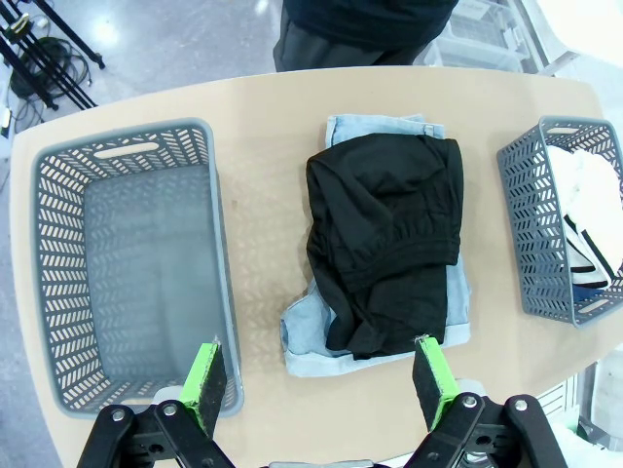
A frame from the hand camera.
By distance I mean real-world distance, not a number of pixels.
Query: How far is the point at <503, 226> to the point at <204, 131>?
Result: 0.46 m
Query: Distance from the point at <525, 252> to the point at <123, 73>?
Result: 1.64 m
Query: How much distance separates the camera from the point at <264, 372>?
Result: 0.44 m
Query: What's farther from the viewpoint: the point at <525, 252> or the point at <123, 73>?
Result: The point at <123, 73>
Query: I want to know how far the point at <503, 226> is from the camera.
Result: 0.51 m
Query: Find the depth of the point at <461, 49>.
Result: 1.43 m
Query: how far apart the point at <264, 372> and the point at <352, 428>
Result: 0.15 m
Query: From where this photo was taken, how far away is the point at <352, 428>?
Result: 0.45 m
